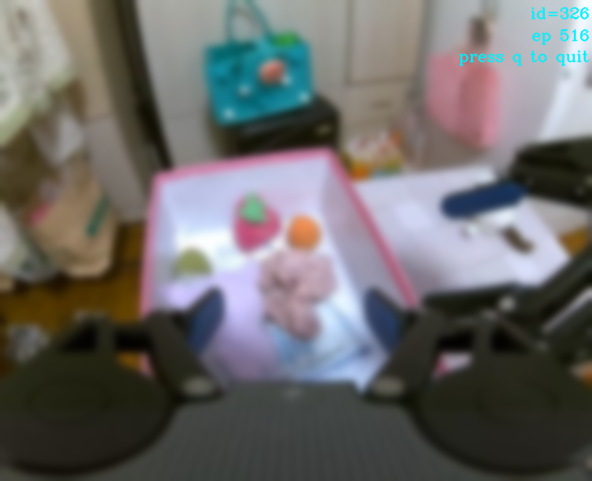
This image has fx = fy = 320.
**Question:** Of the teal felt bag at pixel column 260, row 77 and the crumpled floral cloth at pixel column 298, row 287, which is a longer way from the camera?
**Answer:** The teal felt bag, it's more distant.

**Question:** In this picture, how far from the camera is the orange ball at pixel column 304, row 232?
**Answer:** Estimated at 36.9 cm.

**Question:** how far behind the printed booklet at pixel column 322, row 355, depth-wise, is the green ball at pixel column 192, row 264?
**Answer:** It's 4.7 cm farther away.

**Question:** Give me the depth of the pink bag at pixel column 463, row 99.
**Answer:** Estimated at 86.9 cm.

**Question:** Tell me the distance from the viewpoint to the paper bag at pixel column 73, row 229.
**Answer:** 80.2 cm, roughly.

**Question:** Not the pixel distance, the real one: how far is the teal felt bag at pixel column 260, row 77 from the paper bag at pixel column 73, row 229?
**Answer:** I'd say 70.8 cm.

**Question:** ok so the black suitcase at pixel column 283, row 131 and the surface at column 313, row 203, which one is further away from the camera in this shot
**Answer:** That's the black suitcase at pixel column 283, row 131.

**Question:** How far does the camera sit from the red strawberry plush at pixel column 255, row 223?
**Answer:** It's 34.7 cm away.

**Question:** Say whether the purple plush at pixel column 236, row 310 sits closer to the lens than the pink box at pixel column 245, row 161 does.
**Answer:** yep

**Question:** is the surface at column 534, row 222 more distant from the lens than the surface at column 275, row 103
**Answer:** nope

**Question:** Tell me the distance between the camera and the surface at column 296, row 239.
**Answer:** 37.1 cm from the camera.

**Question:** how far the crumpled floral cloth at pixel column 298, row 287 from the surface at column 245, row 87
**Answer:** That's roughly 67.5 cm.

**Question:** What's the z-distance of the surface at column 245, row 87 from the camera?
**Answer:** 76.6 cm, roughly.

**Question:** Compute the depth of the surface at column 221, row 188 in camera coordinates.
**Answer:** 35.2 cm from the camera.

